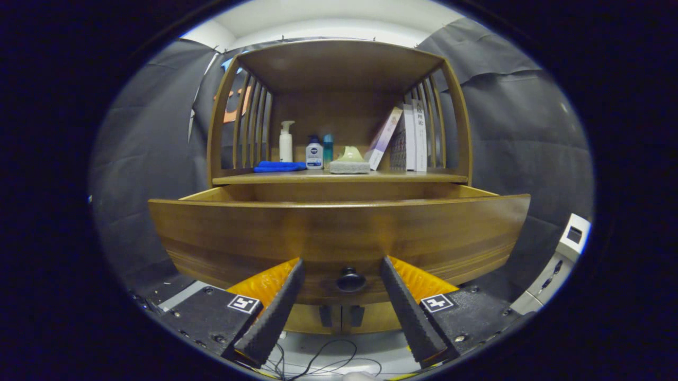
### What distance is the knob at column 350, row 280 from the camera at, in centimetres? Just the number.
12.8

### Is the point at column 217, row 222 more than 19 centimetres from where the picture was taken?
nope

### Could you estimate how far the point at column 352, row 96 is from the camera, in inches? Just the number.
22.4

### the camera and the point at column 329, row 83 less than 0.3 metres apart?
nope

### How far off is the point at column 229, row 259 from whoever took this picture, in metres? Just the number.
0.138

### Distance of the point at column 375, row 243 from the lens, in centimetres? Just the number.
14.0

